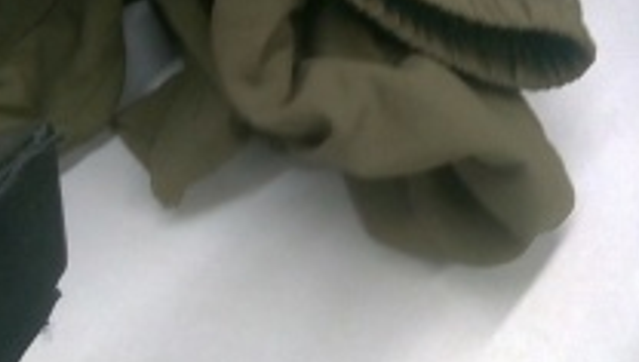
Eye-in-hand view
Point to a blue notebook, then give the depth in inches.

not in view

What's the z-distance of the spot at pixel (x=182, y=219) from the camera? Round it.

8 in

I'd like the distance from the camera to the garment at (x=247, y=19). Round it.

6 in

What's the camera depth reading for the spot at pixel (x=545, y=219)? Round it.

7 in

